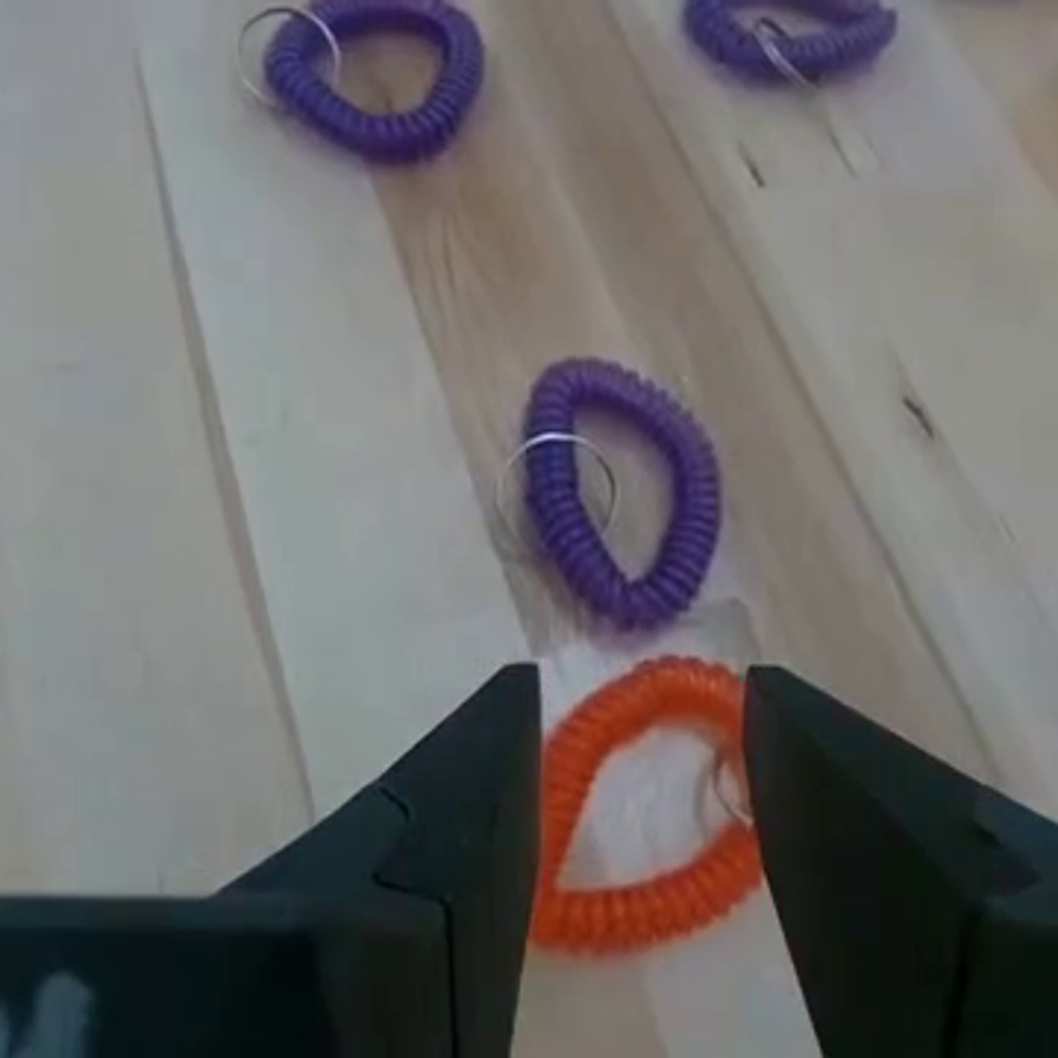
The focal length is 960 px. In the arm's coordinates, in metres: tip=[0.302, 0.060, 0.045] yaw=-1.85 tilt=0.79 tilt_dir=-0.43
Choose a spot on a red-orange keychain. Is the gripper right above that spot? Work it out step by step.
Red-orange keychain: pixel (645, 800)
Going straight down, the gripper lands at: (564, 779)
Gap right in the image ≈ 0.015 m
Gap up in the image ≈ -0.002 m
Image right, in the arm's axes = (cos(yaw), sin(yaw)) = (cos(-1.85), sin(-1.85)) = (-0.276, -0.961)
Image up, in the arm's axes = (-sin(yaw), cos(yaw)) = (0.961, -0.276)
Move = gap right × image right + gap up × image up = 0.015 × (-0.276, -0.961) + (-0.002) × (0.961, -0.276) = (-0.006, -0.014) m
Target = tip + move = (0.302, 0.060) + (-0.006, -0.014) = (0.296, 0.046) m
Distance to move = √((-0.006)² + (-0.014)²) = 0.015 m
Lined up (within 0.02 m)? 0.015 < 0.02, so yes
